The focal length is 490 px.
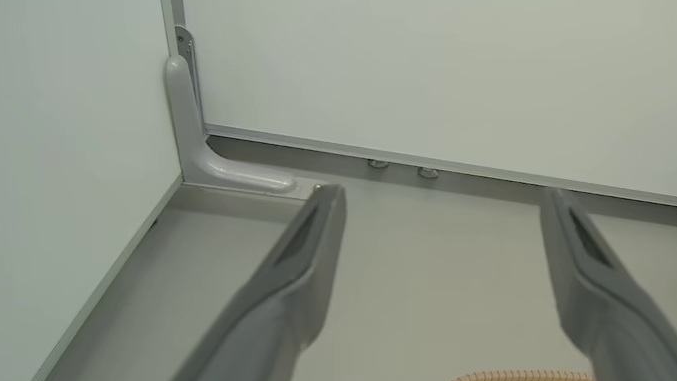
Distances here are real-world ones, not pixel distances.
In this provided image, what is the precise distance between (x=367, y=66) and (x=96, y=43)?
35.1cm

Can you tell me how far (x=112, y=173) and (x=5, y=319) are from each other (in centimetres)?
17.3

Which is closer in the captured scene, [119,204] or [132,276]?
[119,204]

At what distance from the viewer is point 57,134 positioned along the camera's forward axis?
1.502 ft

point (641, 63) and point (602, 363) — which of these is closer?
point (602, 363)

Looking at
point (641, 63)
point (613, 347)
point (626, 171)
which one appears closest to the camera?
point (613, 347)

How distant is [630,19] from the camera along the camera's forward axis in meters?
0.600

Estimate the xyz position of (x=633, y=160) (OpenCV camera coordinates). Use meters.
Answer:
(0.481, -0.049, 0.728)

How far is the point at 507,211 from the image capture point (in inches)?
32.12

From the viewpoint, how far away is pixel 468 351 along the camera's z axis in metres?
0.609

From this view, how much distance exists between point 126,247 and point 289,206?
259mm

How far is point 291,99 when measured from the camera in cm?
77.0

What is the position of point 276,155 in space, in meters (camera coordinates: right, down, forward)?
(-0.106, -0.063, 0.900)

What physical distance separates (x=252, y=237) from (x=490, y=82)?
1.374ft

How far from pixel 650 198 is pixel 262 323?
34.54 inches

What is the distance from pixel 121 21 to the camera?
51.9 cm

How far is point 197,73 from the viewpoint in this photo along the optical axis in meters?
0.769

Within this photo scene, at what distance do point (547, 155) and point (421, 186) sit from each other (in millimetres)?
226

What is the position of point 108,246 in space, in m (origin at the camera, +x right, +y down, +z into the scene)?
(-0.244, 0.060, 0.575)

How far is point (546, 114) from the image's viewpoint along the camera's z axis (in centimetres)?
70.8

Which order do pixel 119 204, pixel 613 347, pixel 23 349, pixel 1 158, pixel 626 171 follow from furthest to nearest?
pixel 626 171 > pixel 119 204 > pixel 23 349 > pixel 1 158 > pixel 613 347

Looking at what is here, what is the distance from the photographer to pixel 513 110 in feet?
2.341

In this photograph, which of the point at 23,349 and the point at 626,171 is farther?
the point at 626,171
